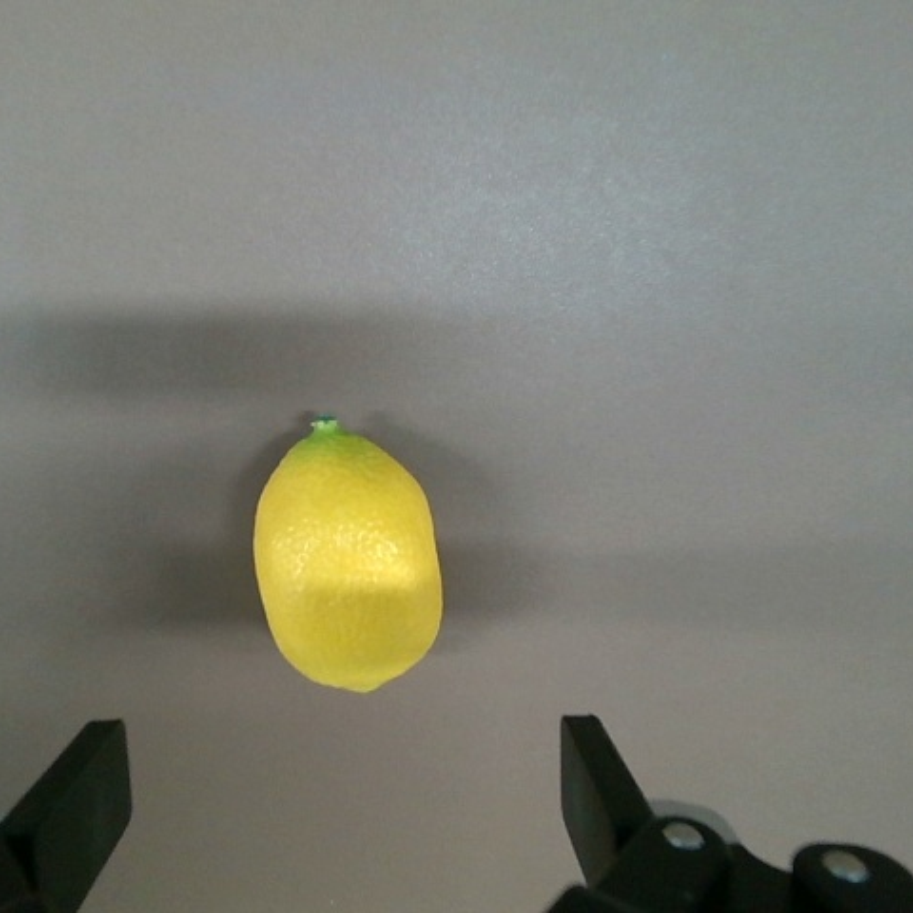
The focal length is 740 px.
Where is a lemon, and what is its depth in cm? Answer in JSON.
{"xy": [345, 541], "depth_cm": 22.0}
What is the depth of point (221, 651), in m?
0.290
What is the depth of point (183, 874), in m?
0.315
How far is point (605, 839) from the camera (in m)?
0.116
